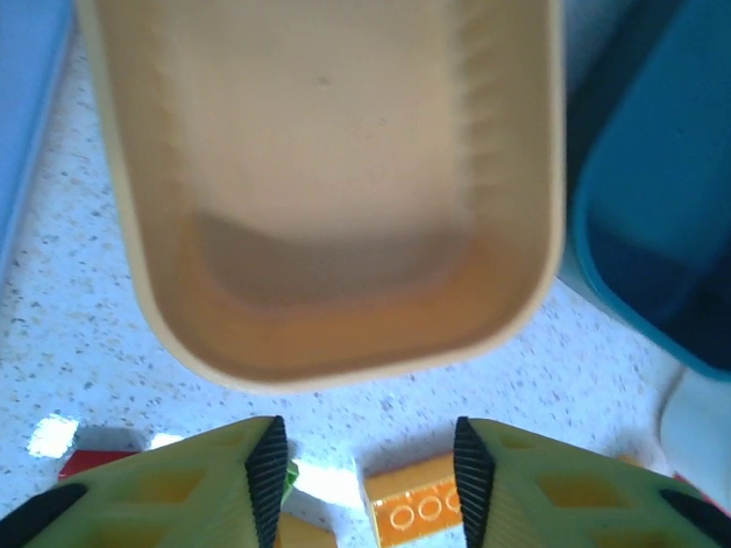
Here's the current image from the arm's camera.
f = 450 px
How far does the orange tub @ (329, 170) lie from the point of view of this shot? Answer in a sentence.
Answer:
The picture puts the orange tub @ (329, 170) at a depth of 22.0 cm.
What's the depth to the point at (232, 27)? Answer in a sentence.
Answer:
The point at (232, 27) has a depth from the camera of 19.9 cm.
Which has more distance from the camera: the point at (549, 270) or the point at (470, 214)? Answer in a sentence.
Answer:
In terms of distance to the camera, between the point at (470, 214) and the point at (549, 270) the larger belongs to the point at (470, 214).
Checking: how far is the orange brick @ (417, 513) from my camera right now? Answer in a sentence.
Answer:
The orange brick @ (417, 513) lies at roughly 24.3 cm from the camera.
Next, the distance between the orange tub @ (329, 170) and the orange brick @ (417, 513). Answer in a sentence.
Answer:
The Euclidean distance from the orange tub @ (329, 170) to the orange brick @ (417, 513) measures 18.7 cm.
